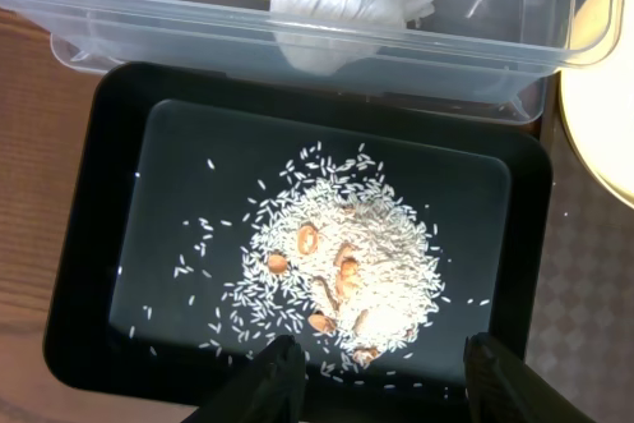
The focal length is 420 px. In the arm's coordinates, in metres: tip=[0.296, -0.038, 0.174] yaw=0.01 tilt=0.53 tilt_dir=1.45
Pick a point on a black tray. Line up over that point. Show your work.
Black tray: at (468, 169)
Spot straight below the gripper: (356, 278)
Offset right in the picture: about 0.075 m
Offset up in the picture: about 0.073 m
Picture right, in the arm's axes = (cos(yaw), sin(yaw)) = (cos(0.01), sin(0.01)) = (1.000, 0.010)
Picture up, in the arm's axes = (-sin(yaw), cos(yaw)) = (-0.010, 1.000)
Move = offset right * picture right + offset up * picture up = 0.075 * (1.000, 0.010) + 0.073 * (-0.010, 1.000) = (0.074, 0.074) m
Goal = tip + move = (0.296, -0.038) + (0.074, 0.074) = (0.370, 0.036) m
Length of the move = sqrt(0.074^2 + 0.074^2) = 0.105 m
Lined up already (within 0.02 m)? 0.105 >= 0.02, so no
